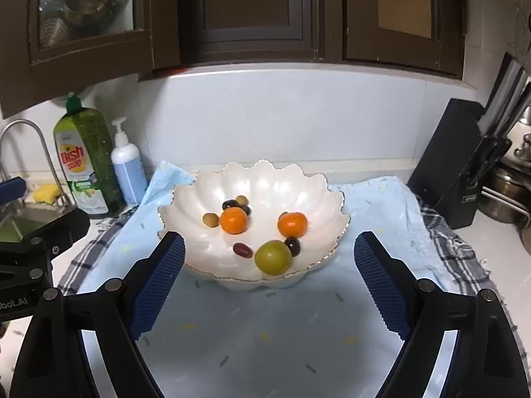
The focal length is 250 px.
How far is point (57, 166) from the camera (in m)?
0.488
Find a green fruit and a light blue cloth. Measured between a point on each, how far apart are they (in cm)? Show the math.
Green fruit: pixel (273, 258), depth ≈ 29.8 cm
Light blue cloth: pixel (316, 344), depth ≈ 22.2 cm
Offset in the image plane ≈ 9.8 cm
Depth offset = 29.8 − 22.2 = 7.6 cm
Distance = √(offset in the image plane² + depth offset²) = √(9.8² + 7.6²) = 12.4 cm
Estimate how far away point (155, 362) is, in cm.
19.1
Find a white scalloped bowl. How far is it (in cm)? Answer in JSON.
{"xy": [273, 191], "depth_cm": 46.5}
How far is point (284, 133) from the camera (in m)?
0.480
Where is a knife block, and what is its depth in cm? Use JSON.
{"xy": [441, 178], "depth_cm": 38.6}
